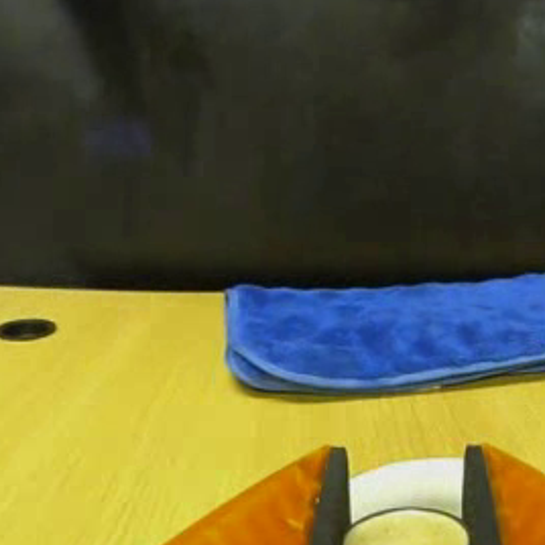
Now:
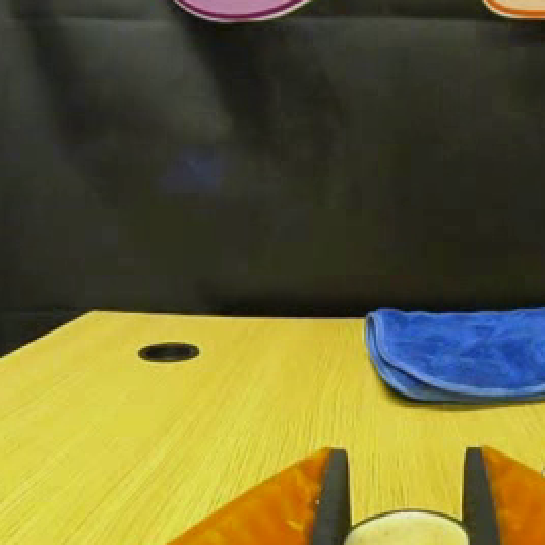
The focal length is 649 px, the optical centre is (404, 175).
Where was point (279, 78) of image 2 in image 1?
[146, 37]
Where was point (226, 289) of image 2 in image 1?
[99, 260]
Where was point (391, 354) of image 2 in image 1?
[238, 338]
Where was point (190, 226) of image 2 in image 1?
[54, 197]
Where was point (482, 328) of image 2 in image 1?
[347, 308]
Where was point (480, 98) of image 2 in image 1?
[355, 58]
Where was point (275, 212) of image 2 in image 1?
[139, 181]
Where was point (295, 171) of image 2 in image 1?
[159, 137]
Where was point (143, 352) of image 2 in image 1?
out of view
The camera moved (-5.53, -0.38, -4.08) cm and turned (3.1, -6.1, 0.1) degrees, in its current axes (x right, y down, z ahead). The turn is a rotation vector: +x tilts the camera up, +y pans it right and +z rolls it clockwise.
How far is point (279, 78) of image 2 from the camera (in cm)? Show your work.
Match in image 1: (146, 37)
Lens distortion: too large to triangulate
Depth ≈ 60.2 cm
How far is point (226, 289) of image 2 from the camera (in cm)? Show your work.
Match in image 1: (99, 260)
Lens distortion: too large to triangulate
Depth ≈ 62.2 cm
